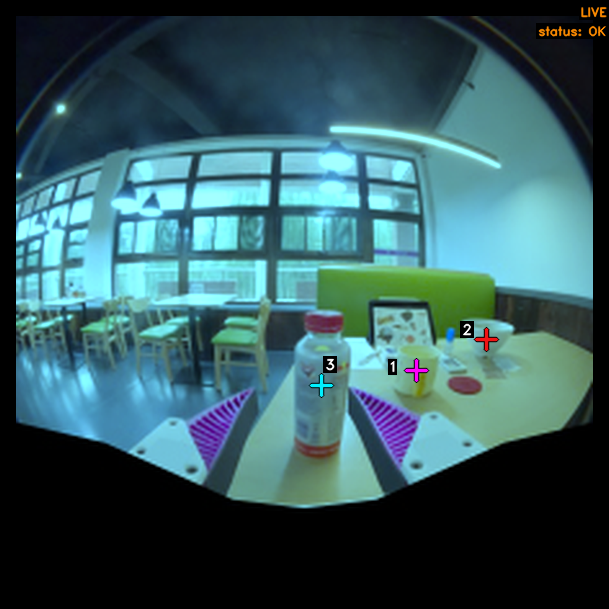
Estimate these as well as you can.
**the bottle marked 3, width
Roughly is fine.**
55 millimetres

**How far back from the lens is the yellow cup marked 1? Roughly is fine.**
368 millimetres

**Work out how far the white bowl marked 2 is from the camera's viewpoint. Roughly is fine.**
481 millimetres

